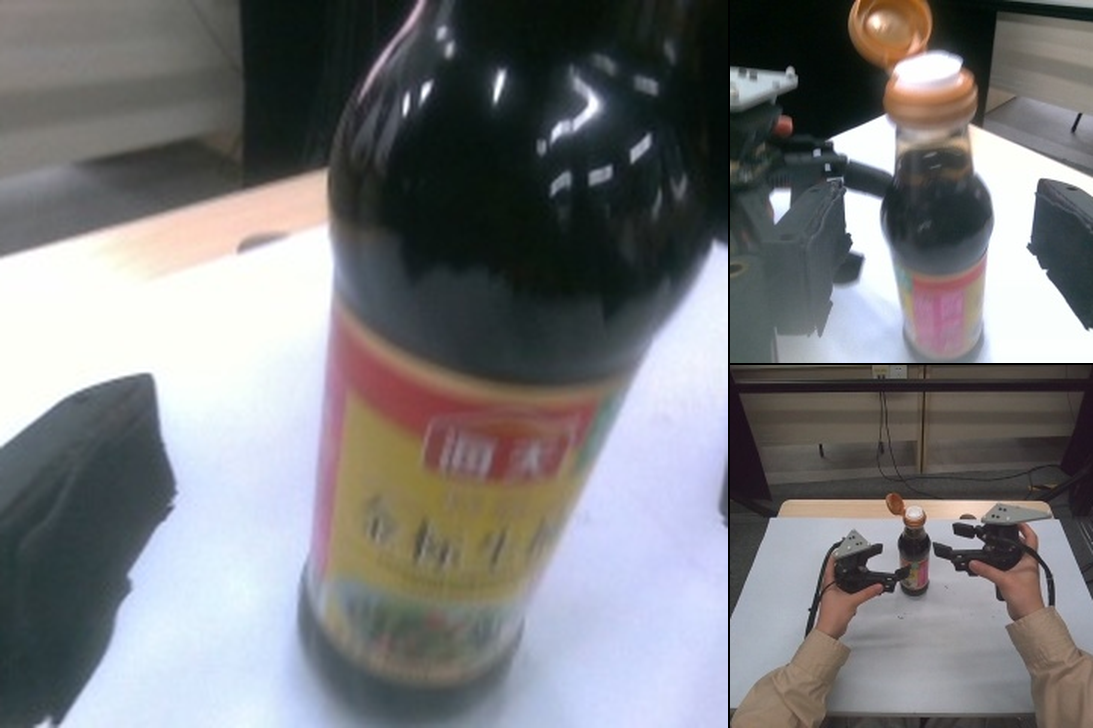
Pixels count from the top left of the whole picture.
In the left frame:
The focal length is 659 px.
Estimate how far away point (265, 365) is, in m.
0.307
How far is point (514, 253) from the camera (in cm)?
9.2
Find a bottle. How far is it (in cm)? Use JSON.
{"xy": [496, 377], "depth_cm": 10.5}
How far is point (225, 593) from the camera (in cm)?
21.3
